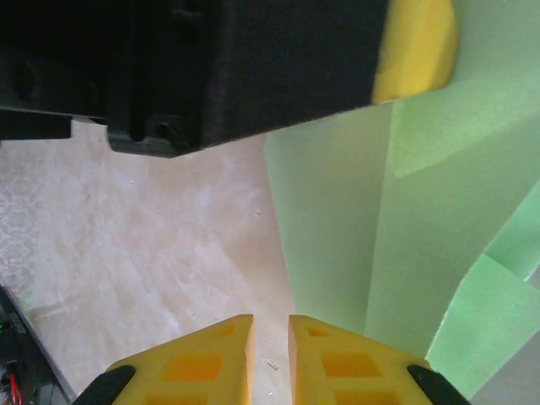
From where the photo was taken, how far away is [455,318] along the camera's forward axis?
9.3cm

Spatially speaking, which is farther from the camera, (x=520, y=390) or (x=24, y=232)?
(x=24, y=232)

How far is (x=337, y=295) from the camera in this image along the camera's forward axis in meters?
0.12

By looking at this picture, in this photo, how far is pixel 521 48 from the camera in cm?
8.5

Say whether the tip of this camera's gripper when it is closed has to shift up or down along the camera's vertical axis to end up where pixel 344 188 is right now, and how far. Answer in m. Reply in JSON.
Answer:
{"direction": "up", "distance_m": 0.041}

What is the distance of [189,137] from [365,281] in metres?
0.07

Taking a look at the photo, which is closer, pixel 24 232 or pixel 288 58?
pixel 288 58

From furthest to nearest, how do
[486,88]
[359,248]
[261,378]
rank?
[261,378] > [359,248] > [486,88]

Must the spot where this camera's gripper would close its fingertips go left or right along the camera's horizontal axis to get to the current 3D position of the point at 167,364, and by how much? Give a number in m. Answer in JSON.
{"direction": "left", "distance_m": 0.021}

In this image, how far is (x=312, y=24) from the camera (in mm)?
63

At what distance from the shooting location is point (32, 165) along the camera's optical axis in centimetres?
34.0

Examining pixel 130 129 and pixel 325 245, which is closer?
pixel 130 129

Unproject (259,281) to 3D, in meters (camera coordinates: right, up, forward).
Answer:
(-0.004, -0.032, 0.139)

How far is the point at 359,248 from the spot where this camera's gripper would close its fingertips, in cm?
4.0

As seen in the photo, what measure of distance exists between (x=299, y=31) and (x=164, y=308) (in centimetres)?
16.2

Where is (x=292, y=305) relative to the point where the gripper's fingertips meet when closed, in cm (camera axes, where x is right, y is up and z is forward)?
(0.8, -0.3, 3.5)

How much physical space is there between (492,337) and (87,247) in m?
0.26

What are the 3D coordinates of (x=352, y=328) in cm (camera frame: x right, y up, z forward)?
(2.8, -4.2, 11.2)

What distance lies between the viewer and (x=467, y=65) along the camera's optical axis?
0.303 ft

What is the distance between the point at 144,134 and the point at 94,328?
0.22m

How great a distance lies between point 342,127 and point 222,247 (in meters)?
0.08

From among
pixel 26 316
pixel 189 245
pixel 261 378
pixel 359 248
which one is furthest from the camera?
pixel 26 316

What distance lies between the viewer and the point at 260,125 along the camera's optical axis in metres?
0.07

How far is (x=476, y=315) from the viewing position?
9.0 centimetres

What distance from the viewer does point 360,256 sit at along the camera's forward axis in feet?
0.36

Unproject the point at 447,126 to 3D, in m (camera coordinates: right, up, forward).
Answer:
(0.051, 0.023, 0.095)

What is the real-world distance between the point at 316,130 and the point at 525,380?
0.312 feet
